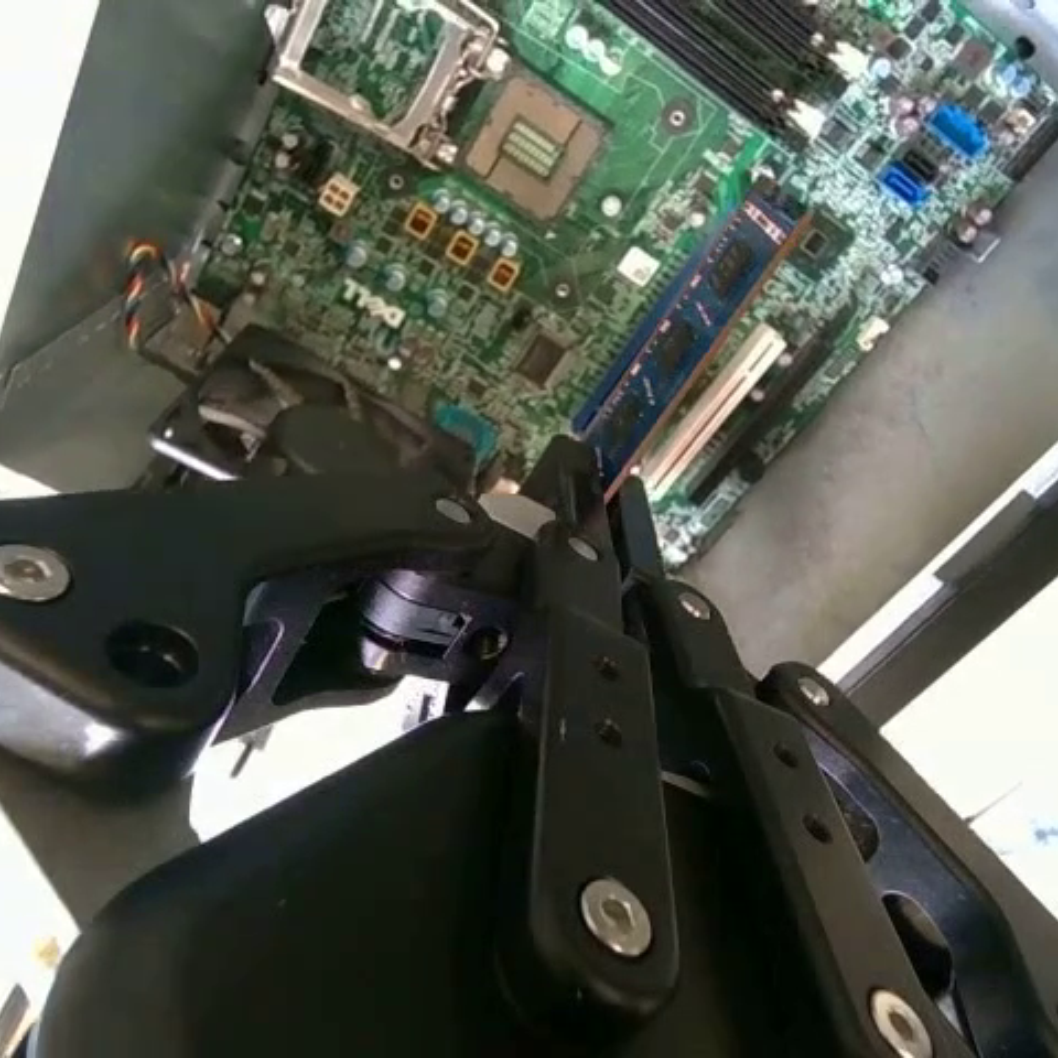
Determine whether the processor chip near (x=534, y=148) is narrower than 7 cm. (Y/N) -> Y.
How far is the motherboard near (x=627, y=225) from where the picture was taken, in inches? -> 13.1 in.
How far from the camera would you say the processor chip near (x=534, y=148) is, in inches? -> 12.5 in.
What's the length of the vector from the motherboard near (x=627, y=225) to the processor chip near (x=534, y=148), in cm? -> 4.5 cm.
